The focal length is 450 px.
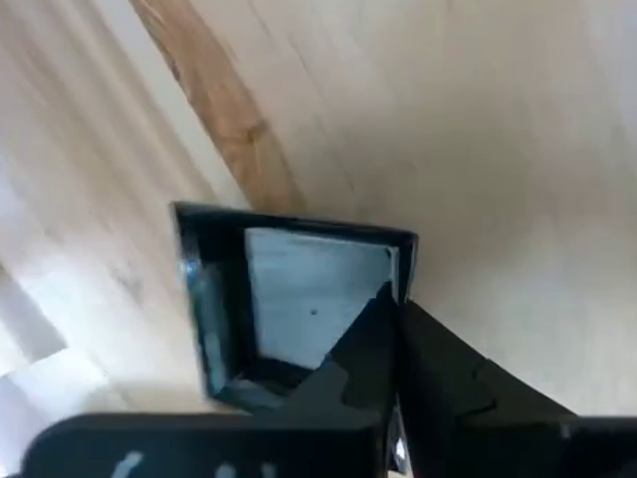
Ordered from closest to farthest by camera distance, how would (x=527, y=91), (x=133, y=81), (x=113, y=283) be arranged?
(x=527, y=91) < (x=133, y=81) < (x=113, y=283)

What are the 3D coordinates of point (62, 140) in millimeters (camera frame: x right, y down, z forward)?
(-69, -27, 128)

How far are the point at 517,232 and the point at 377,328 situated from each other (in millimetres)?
47

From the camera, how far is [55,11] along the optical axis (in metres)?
0.116

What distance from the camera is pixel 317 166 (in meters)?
0.114

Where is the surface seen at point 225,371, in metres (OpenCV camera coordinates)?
(-0.027, 0.039, 0.135)

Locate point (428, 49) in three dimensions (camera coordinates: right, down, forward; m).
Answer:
(0.024, -0.042, 0.098)

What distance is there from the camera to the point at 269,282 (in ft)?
0.418

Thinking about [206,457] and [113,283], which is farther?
[113,283]

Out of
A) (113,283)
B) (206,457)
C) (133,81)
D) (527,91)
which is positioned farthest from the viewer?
(113,283)

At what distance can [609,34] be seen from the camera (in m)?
0.089

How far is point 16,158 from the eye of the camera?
0.134 metres

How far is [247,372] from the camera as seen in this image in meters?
0.136

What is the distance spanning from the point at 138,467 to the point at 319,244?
3.36 inches

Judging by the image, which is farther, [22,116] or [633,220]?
[22,116]

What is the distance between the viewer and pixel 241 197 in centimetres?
12.2

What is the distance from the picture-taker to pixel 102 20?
0.373 ft

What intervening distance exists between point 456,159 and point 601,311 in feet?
0.180

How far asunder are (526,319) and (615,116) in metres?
0.054

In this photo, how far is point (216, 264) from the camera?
0.126m

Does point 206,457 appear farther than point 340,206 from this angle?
No

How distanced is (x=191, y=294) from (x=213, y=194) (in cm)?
2.8

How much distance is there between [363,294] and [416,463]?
0.047m
